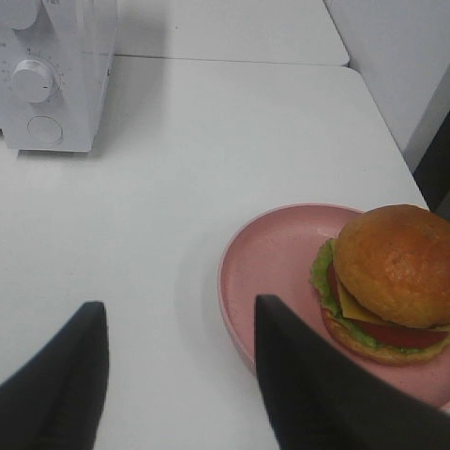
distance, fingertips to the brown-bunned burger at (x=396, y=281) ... 0.250 m
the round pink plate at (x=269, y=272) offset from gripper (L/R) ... right 0.090 m
